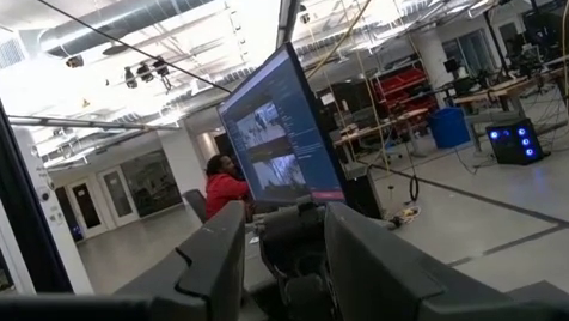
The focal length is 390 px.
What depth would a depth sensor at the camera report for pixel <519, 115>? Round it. I'd estimate 4.4m.
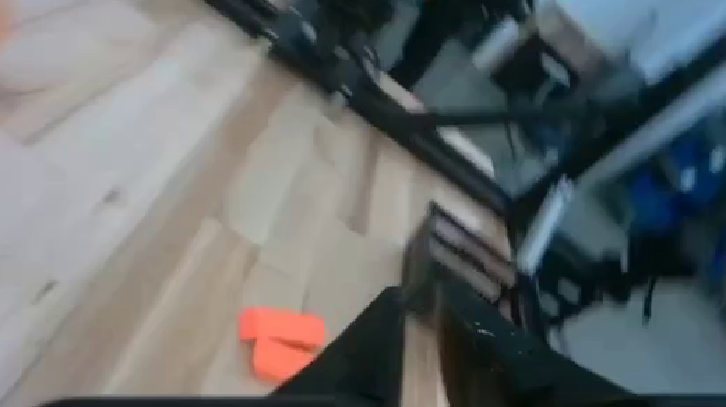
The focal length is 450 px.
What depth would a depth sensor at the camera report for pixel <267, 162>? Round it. I'd estimate 0.4m.
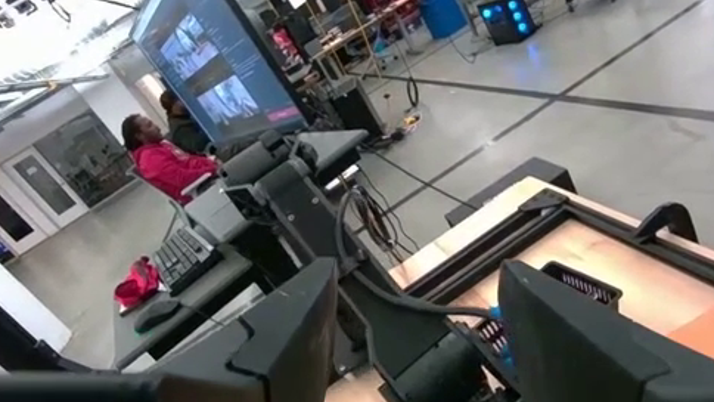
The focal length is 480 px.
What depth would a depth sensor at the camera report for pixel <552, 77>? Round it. I'd estimate 3.5m.
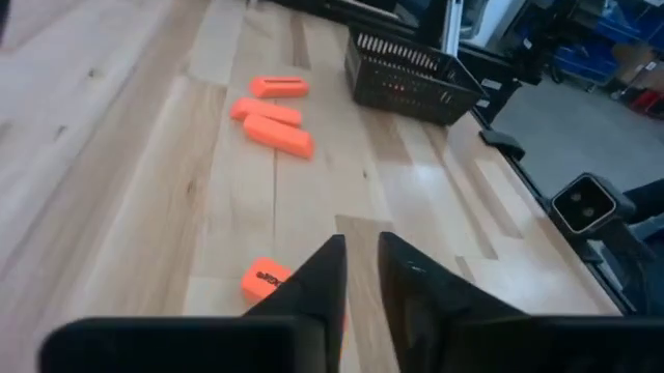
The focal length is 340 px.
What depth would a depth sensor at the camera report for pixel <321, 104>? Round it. I'd estimate 0.3m.
